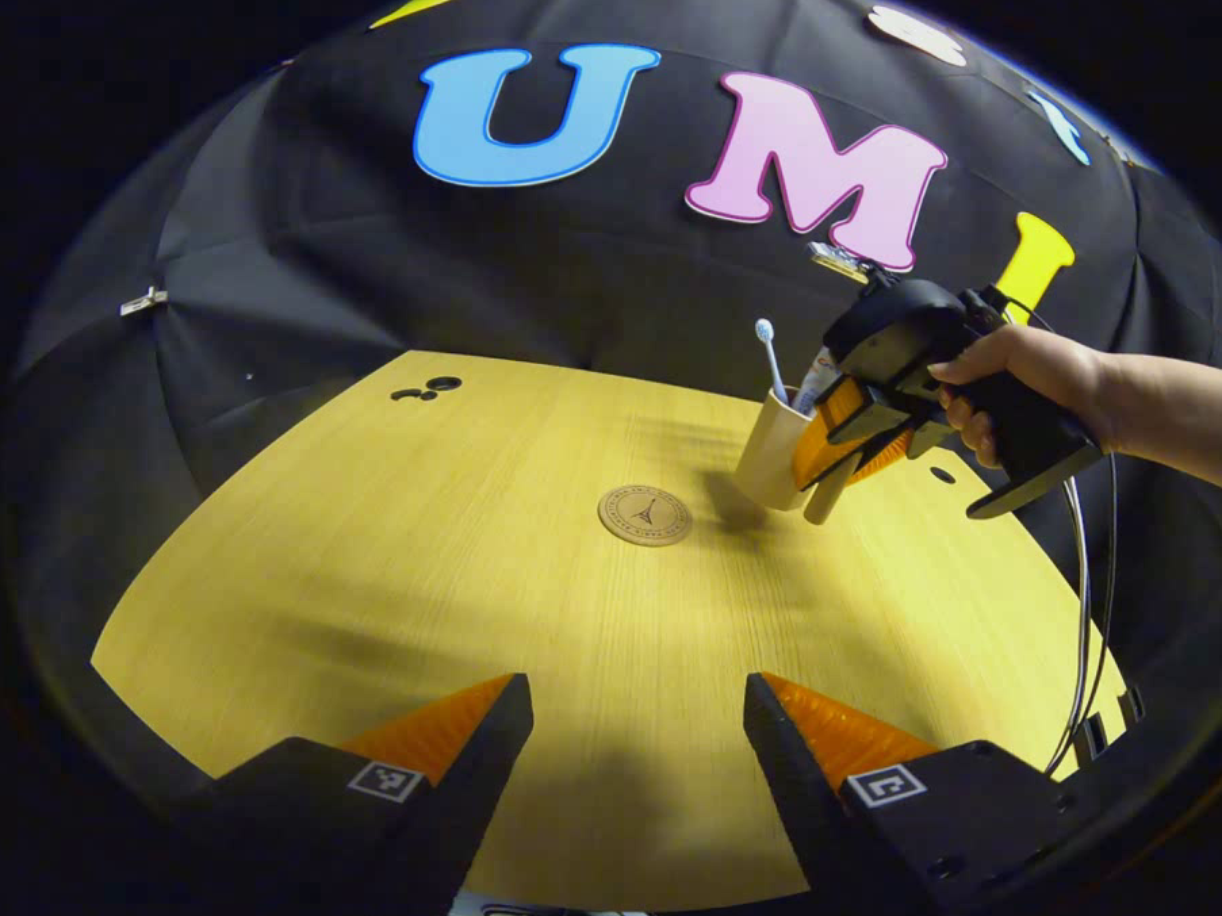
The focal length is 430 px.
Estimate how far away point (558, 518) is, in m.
0.385
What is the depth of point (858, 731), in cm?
9.5
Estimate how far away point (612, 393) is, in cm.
63.5
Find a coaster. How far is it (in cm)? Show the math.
Pixel: (644, 513)
Edges: (598, 515), (690, 515)
Apparent size = 690 - 598 = 92 px
Physical size ≈ 9.0 cm
Distance from the camera = focal length * physical size / apparent size = 430 * 9.0 / 92 = 42.1 cm
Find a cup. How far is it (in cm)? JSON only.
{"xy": [774, 451], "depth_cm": 34.2}
